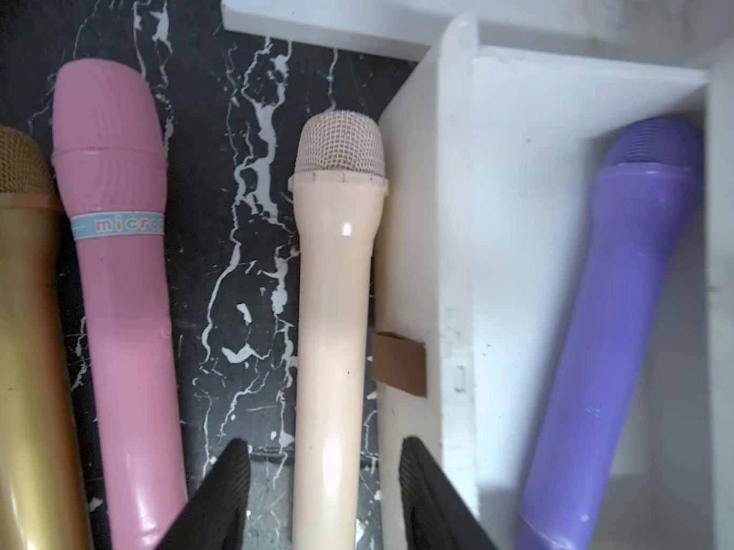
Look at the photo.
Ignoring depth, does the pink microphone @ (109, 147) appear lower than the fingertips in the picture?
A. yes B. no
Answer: B. no
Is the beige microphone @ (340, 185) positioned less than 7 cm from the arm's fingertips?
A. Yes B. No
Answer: B. No
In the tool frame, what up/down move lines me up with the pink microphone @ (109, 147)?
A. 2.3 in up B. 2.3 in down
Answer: A. 2.3 in up
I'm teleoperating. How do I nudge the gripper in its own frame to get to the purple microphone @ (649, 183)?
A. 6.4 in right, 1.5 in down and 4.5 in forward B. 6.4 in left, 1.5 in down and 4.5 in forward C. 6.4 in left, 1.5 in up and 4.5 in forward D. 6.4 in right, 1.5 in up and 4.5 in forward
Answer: D. 6.4 in right, 1.5 in up and 4.5 in forward
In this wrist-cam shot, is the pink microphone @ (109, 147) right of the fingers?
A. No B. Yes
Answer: A. No
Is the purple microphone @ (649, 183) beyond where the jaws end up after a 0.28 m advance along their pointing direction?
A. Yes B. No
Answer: B. No
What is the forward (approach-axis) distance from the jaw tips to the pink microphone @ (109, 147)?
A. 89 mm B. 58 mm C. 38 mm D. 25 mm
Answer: A. 89 mm
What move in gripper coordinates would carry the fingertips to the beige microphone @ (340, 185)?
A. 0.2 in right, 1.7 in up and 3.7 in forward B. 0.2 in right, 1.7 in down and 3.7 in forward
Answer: A. 0.2 in right, 1.7 in up and 3.7 in forward
